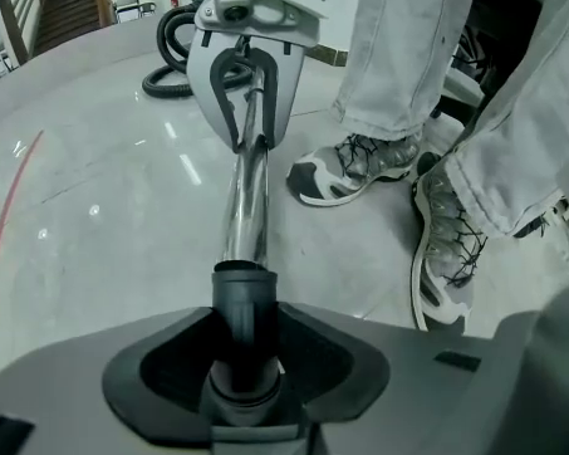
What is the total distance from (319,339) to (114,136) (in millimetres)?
541

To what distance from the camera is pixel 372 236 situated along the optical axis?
287mm

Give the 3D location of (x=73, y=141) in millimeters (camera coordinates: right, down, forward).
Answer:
(-542, -226, 277)

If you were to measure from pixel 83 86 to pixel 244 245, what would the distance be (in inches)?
53.17

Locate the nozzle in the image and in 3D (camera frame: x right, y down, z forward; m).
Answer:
(246, 301), at (-0.019, 0.040, 0.098)

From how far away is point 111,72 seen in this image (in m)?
0.612

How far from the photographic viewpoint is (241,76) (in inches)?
19.65

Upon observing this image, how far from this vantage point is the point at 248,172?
0.469 ft

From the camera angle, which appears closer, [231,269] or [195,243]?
[231,269]

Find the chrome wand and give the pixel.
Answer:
(246, 202)

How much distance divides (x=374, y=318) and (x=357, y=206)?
171mm

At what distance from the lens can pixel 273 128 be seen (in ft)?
0.561

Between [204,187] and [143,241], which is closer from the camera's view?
[143,241]

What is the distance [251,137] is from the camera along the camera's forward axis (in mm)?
170

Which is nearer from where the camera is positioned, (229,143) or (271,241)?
(229,143)

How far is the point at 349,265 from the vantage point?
0.254m

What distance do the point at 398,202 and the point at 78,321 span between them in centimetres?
52.3

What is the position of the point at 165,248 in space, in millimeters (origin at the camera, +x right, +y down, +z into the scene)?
(-151, 29, 211)

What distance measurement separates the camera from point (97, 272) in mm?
169
